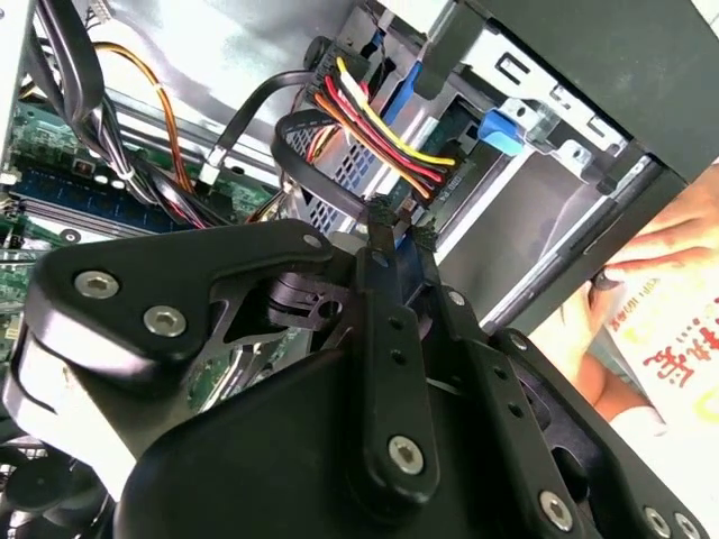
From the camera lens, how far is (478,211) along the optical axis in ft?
0.61

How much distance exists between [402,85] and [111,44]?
0.15 meters

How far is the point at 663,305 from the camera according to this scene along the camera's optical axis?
60.3 centimetres

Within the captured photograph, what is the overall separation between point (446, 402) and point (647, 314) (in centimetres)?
65.7

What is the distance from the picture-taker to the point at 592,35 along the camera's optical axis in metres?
0.13

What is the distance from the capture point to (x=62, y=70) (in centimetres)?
14.1

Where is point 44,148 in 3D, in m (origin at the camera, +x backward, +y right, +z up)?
(-0.254, -0.180, 0.068)

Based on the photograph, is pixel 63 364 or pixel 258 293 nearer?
pixel 63 364

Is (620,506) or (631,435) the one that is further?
(631,435)

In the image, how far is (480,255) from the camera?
256 mm

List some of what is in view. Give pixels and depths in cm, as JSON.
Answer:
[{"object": "white sheet", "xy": [674, 337], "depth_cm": 58.7}]

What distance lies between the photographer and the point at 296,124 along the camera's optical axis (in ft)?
0.56

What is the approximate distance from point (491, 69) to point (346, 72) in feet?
0.16

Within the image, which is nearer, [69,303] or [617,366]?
[69,303]

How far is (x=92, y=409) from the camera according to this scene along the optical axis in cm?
6.4

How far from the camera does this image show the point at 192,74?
26.4cm

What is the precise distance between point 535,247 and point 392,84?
106 mm

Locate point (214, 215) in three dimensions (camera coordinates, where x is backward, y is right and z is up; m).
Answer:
(-0.247, -0.080, 0.029)
